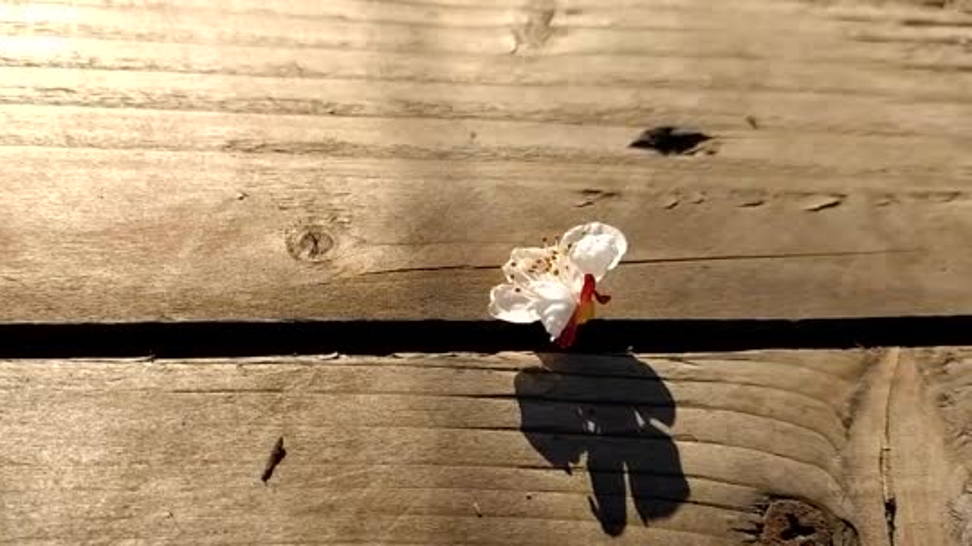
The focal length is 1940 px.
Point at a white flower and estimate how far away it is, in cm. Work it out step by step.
Location: (559, 280)
Edges: (502, 319), (623, 235)
Size in pixels = sqrt((623 - 502)**2 + (319 - 235)**2) = 147 px
Physical size ~ 2.5 cm
Depth = focal length * physical size / size in pixels = 1940 * 2.5 / 147 = 33.0 cm
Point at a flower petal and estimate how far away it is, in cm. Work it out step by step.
Location: (594, 247)
Edges: (561, 244), (624, 251)
Size in pixels = sqrt((624 - 561)**2 + (251 - 244)**2) = 63 px
Physical size ~ 1.1 cm
Depth = focal length * physical size / size in pixels = 1940 * 1.1 / 63 = 33.9 cm
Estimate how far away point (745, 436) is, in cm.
32.6
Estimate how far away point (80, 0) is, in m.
0.355
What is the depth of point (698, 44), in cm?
36.7
